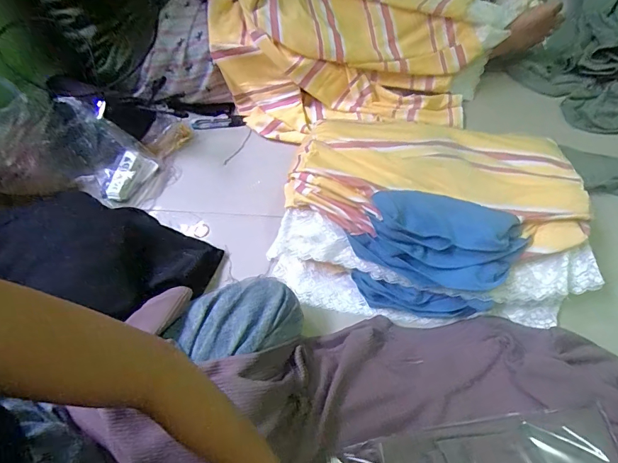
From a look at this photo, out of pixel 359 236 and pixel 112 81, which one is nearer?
pixel 359 236

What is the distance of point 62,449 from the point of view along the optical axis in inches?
15.43

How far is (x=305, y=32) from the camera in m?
0.769

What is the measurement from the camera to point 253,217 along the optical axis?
0.728 metres

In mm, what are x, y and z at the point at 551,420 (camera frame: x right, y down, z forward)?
(304, 238, 470)

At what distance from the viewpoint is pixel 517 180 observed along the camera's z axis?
0.542 metres

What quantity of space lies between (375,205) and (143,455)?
0.387 meters

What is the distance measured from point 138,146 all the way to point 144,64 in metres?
0.150

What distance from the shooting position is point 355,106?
2.742 ft

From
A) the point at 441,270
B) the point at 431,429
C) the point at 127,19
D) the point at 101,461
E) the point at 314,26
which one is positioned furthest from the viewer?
the point at 314,26

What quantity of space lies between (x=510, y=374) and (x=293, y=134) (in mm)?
584

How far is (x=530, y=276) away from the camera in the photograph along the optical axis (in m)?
0.541

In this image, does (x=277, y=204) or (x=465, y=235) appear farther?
(x=277, y=204)

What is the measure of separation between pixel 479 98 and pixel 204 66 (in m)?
0.579

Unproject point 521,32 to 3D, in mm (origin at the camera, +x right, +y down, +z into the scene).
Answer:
(440, -411, 803)

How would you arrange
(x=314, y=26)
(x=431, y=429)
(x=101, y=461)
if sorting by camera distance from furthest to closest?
1. (x=314, y=26)
2. (x=431, y=429)
3. (x=101, y=461)

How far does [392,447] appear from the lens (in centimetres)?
47.2

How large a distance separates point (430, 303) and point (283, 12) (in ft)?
1.964

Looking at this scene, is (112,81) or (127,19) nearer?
(127,19)

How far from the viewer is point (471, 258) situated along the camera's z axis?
0.518 metres

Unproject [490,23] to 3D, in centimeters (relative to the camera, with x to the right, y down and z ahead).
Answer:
(36.6, -41.8, 78.6)

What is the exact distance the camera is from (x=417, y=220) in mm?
517

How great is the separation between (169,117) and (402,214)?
499mm
